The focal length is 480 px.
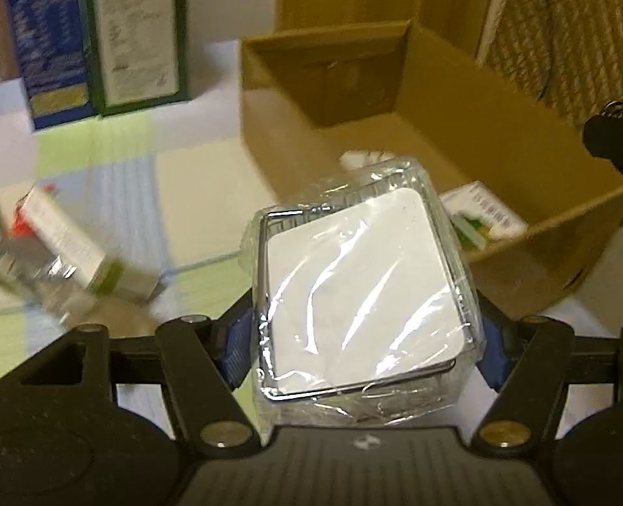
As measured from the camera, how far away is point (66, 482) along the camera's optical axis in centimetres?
5.2

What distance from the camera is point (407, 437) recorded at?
0.210 feet

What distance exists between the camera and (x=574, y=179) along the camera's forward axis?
14.44 inches

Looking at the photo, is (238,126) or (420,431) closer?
(420,431)

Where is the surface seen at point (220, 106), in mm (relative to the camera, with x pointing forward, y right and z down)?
(588, -121, -185)

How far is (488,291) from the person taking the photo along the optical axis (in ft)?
0.95

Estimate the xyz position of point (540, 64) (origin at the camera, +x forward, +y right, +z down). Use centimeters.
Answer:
(76.8, 42.5, -34.5)

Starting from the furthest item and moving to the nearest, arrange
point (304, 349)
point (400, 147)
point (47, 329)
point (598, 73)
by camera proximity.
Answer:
point (598, 73) → point (400, 147) → point (47, 329) → point (304, 349)

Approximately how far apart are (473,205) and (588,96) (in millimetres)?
473

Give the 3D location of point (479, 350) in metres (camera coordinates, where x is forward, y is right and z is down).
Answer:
(0.116, 0.042, 0.026)

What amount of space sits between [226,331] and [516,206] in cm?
40.5

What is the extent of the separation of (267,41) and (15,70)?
1.26 metres

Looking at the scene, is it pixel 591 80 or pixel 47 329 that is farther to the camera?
pixel 591 80

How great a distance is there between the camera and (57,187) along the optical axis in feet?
1.52

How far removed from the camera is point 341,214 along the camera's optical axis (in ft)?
0.47

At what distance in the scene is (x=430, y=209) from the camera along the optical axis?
136mm

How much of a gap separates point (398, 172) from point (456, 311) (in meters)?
0.05

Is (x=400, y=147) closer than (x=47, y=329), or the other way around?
(x=47, y=329)

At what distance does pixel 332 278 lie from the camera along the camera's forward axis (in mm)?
134

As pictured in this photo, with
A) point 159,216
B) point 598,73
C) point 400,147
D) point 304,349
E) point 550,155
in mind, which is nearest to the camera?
point 304,349

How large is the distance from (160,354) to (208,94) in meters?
0.57

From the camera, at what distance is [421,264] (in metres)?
0.13

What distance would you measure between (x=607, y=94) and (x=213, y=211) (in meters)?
0.66
